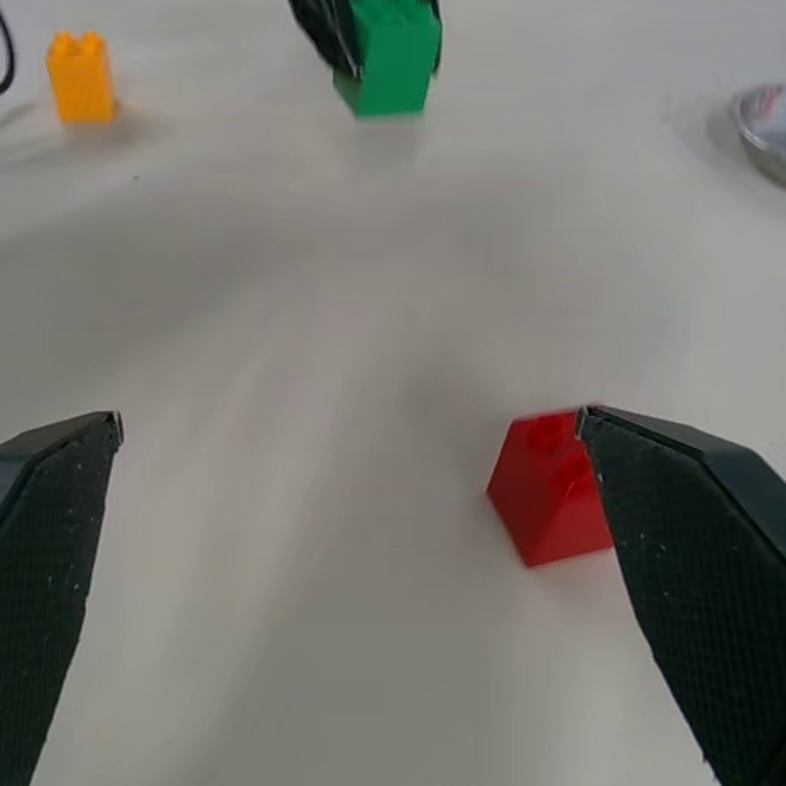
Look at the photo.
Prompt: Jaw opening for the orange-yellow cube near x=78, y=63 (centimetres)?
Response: approx. 3.3cm

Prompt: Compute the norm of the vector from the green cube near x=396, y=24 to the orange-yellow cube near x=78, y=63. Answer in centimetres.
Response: approx. 18.0cm

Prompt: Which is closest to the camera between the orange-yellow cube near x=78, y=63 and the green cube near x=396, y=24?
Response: the green cube

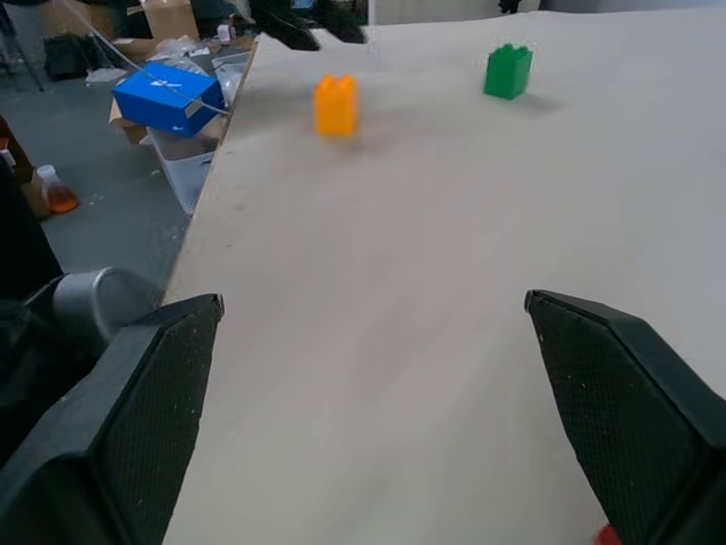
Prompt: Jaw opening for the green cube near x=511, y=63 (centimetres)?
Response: approx. 4.0cm

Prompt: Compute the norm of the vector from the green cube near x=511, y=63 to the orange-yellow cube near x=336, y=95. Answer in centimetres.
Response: approx. 17.5cm

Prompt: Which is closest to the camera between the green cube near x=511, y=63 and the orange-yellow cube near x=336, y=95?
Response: the orange-yellow cube

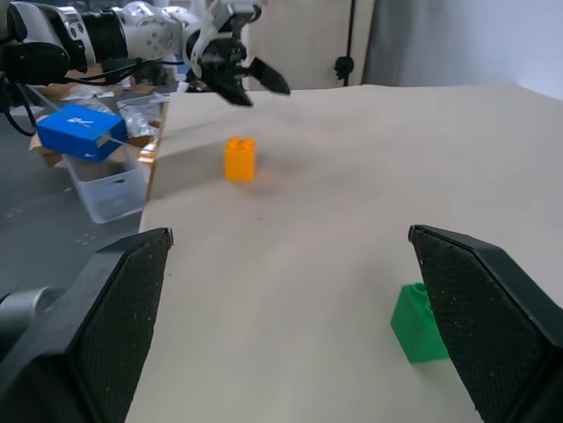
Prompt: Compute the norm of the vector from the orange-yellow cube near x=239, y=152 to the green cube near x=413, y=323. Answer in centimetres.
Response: approx. 24.0cm

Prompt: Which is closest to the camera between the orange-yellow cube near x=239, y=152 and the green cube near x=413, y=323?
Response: the green cube

